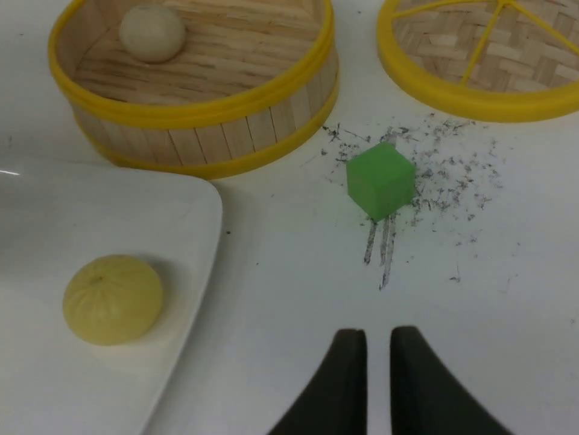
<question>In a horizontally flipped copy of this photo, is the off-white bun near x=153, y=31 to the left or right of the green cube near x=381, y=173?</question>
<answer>Right.</answer>
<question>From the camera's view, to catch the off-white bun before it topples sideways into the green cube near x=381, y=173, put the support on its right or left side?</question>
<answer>Right.</answer>
